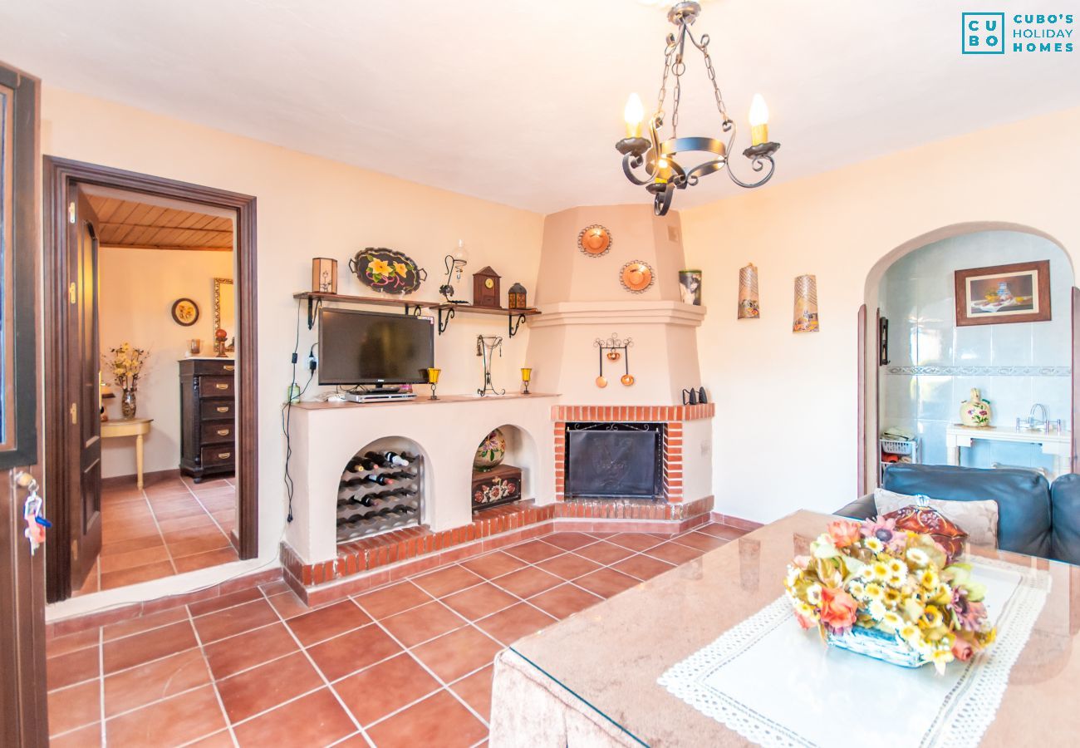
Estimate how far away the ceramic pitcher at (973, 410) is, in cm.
356.2
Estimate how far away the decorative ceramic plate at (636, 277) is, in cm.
387.1
